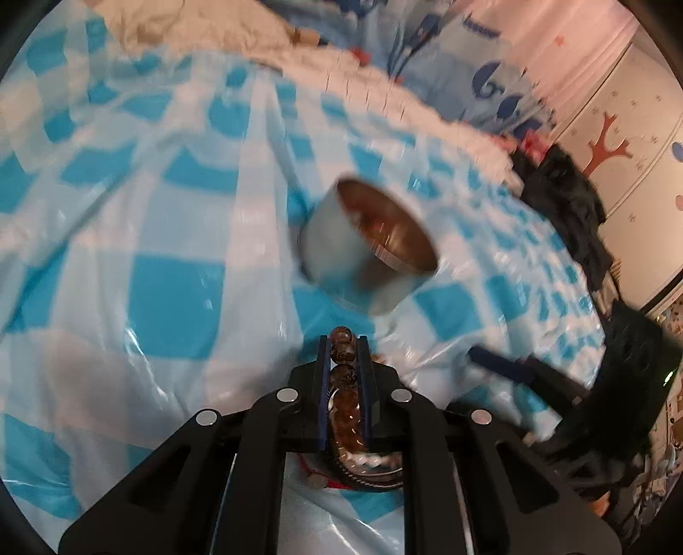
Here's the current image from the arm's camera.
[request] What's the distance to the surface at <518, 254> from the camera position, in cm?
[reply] 30.7
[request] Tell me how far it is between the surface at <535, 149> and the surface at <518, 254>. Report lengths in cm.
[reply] 119.6
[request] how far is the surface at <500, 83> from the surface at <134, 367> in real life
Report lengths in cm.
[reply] 132.5
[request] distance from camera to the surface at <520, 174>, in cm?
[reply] 83.6
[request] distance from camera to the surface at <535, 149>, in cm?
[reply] 96.3
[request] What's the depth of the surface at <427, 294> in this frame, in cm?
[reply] 22.2
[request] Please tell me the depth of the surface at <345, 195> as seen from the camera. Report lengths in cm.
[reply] 19.7
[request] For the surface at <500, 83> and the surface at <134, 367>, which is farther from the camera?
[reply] surface at <500, 83>
